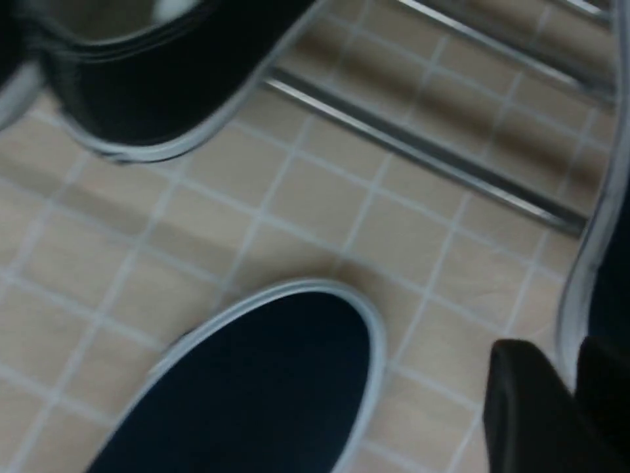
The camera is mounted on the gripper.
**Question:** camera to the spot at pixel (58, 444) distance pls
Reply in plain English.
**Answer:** Looks like 28.9 cm.

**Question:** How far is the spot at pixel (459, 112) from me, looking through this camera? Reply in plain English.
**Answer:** It's 33.4 cm away.

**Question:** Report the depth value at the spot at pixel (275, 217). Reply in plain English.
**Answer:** 32.0 cm or so.

